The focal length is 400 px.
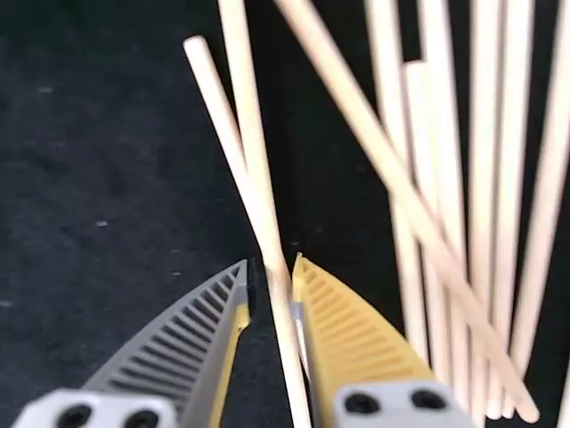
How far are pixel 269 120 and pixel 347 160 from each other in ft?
0.08

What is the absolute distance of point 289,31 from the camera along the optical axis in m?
0.10

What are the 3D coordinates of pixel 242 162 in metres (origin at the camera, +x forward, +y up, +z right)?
(0.113, 0.013, -0.009)

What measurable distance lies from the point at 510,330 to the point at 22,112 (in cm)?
15.9

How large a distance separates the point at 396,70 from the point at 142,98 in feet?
0.22

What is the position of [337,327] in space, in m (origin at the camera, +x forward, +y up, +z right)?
(0.097, -0.028, 0.015)

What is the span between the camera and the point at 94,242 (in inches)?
4.84

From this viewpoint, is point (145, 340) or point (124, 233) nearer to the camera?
point (145, 340)

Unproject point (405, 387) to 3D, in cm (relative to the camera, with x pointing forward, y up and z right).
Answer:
(7.5, -3.3, 2.4)

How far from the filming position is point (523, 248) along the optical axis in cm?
12.2

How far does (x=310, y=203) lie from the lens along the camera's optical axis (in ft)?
0.39

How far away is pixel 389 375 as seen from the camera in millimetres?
82

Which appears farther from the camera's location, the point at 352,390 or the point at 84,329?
the point at 84,329

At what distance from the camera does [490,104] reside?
0.351ft

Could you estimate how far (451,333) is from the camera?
0.423ft

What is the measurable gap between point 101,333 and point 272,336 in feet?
0.18

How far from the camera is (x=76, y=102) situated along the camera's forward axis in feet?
0.36

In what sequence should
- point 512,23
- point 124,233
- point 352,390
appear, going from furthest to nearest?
1. point 124,233
2. point 512,23
3. point 352,390

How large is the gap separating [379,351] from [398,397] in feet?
0.05

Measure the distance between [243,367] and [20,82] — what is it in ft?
0.35

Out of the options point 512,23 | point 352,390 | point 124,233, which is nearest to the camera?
point 352,390

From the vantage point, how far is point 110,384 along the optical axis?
7.9 cm

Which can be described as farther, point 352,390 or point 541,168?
point 541,168
